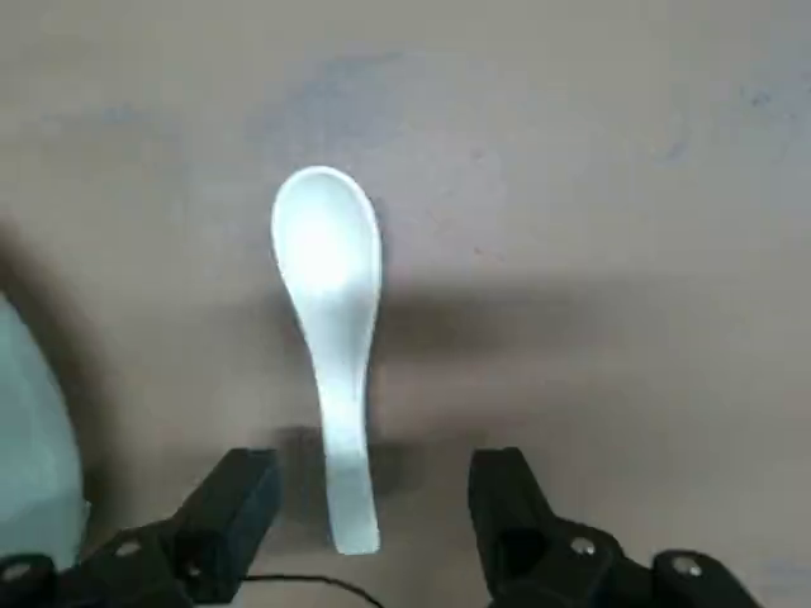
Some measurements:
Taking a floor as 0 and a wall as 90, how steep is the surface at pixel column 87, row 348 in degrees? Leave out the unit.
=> 0
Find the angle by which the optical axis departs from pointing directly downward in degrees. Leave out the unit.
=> 6
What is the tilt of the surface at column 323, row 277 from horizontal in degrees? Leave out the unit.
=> 2
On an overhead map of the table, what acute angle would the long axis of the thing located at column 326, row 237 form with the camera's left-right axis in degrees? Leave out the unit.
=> 86
